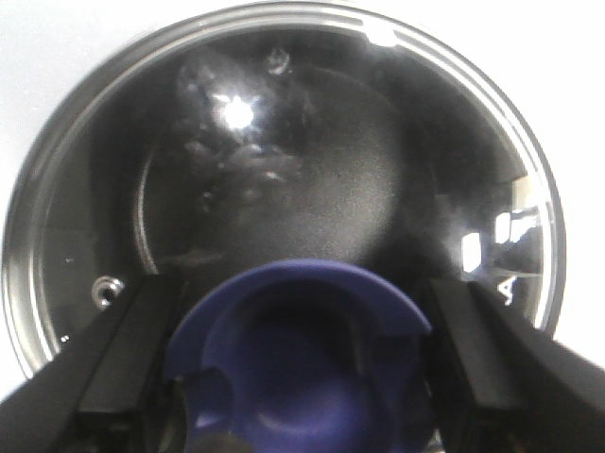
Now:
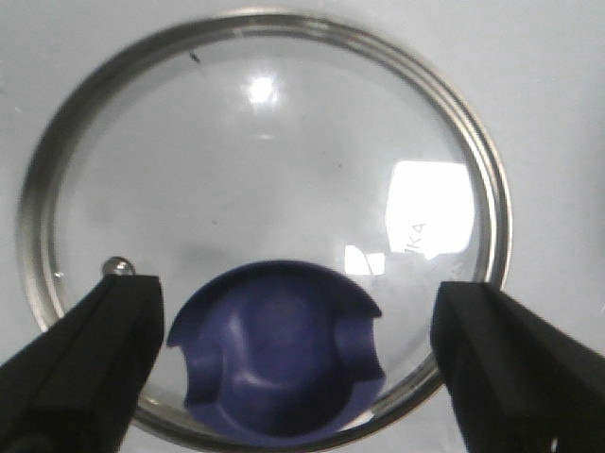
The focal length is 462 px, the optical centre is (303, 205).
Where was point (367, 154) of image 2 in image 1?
out of view
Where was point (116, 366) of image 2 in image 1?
on the gripper
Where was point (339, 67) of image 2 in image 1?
out of view
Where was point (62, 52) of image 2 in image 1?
out of view
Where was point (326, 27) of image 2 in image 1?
out of view
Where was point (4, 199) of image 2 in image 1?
out of view
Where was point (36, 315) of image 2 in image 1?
out of view
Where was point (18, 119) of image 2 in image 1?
out of view
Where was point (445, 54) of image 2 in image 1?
out of view
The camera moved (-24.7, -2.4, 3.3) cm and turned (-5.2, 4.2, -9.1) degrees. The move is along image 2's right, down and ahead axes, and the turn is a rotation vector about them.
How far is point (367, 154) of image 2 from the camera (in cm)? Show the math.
Match in image 1: out of view, so can't triangulate
Depth ≈ 16.4 cm
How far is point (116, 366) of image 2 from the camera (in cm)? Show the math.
Match in image 1: it moves with the camera, so can't triangulate
Depth ≈ 8.0 cm
